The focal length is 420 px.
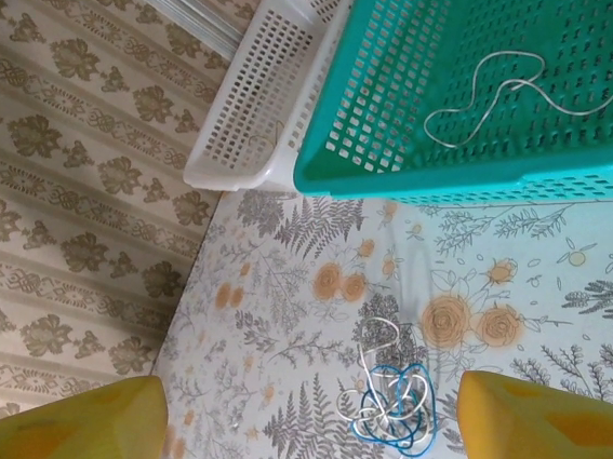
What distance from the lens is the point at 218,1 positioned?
0.74 m

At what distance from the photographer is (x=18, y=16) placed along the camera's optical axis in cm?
63.0

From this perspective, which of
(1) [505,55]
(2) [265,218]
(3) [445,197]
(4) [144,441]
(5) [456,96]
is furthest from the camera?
(2) [265,218]

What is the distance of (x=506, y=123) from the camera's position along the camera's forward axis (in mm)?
333

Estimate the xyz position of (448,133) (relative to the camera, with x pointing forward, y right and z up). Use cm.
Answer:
(37.8, 12.7, 8.6)

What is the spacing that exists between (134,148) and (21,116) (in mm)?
168

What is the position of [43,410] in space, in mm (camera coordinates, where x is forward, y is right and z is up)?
(74, -47, -32)

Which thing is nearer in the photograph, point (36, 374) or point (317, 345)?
point (317, 345)

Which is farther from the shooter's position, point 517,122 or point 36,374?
point 36,374

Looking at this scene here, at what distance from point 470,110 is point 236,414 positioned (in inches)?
15.42

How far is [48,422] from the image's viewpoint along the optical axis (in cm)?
7.1

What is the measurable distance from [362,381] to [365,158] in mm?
191

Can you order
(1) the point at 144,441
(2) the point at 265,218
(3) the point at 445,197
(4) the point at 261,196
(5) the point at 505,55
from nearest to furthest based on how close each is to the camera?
(1) the point at 144,441 < (3) the point at 445,197 < (5) the point at 505,55 < (2) the point at 265,218 < (4) the point at 261,196

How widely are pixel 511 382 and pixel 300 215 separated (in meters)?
0.45

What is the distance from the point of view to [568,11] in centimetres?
33.1

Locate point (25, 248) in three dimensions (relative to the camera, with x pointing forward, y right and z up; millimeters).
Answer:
(643, -432, -30)

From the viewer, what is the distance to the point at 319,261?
45.7 centimetres

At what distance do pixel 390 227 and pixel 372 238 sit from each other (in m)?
0.02

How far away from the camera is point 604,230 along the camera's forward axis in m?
0.25

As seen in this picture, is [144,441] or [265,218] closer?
[144,441]

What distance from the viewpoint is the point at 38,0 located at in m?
0.64

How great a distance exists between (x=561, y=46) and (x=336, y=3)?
0.37 m

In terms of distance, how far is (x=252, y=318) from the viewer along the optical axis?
0.52 metres
